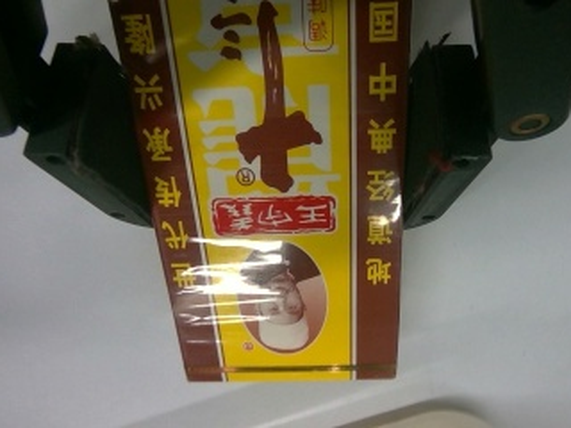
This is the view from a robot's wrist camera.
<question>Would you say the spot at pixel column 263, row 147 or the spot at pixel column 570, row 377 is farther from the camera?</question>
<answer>The spot at pixel column 570, row 377</answer>
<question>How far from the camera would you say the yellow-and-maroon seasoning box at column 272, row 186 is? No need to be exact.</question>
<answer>8 centimetres</answer>
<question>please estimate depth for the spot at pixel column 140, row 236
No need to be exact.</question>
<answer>13 centimetres</answer>
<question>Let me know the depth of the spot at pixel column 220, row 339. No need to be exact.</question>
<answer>9 centimetres</answer>
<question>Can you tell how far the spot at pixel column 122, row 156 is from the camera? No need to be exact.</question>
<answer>8 centimetres</answer>
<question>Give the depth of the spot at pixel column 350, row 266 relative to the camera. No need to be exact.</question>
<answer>9 centimetres</answer>
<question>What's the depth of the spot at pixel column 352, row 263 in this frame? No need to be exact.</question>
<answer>9 centimetres</answer>
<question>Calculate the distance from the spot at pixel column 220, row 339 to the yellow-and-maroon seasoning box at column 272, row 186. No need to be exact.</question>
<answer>4 centimetres</answer>
